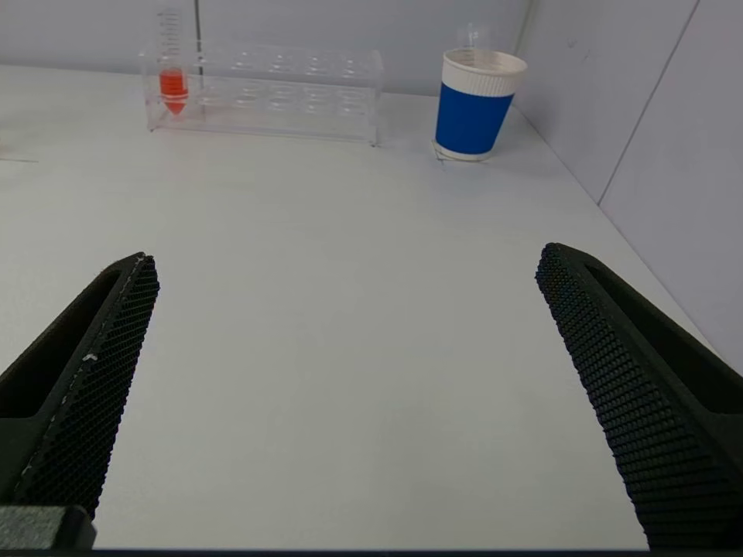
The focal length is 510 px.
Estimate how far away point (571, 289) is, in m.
0.11
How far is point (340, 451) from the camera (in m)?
0.24
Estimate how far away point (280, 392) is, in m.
0.27
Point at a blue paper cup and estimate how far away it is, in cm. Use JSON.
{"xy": [481, 72], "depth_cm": 44.5}
